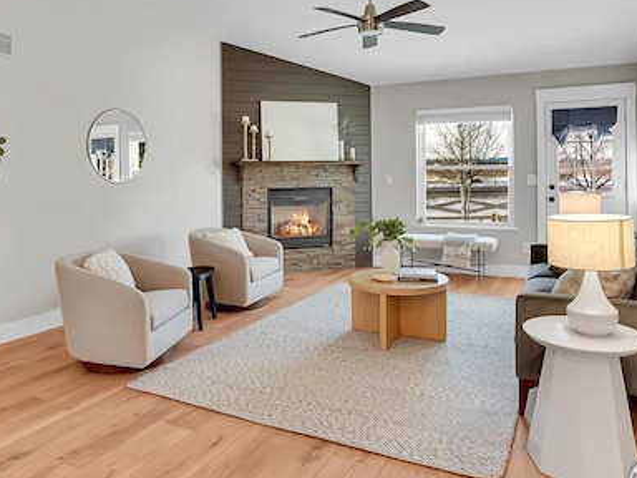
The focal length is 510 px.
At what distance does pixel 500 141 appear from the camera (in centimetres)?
630

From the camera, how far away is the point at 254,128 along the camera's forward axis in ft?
19.9

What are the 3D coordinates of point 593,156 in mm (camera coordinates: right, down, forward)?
(3102, -950, 5795)

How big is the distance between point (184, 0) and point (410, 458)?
187 inches

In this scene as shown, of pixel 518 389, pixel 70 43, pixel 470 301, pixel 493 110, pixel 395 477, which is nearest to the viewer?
pixel 395 477

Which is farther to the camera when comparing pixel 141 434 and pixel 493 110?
pixel 493 110

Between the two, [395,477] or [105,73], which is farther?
[105,73]

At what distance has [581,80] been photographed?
5726 millimetres

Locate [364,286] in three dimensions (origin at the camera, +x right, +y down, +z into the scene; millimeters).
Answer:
(322, 325, 3712)

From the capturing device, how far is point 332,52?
5695 mm

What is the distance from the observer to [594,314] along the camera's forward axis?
2.17m

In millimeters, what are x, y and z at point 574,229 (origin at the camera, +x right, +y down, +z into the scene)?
(1035, -46, 2101)

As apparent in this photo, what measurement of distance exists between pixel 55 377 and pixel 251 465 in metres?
1.65

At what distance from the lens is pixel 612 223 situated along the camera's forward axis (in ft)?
6.80

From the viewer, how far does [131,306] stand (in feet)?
10.1

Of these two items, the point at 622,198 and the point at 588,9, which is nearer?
the point at 588,9

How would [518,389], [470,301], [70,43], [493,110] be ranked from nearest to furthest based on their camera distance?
1. [518,389]
2. [70,43]
3. [470,301]
4. [493,110]

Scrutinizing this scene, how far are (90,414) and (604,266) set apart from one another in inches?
100

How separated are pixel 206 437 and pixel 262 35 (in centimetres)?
443

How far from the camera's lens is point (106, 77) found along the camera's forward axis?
4.42 metres

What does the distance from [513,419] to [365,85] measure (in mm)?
5042

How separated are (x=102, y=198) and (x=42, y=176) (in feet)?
1.98

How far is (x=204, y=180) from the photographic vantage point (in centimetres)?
573
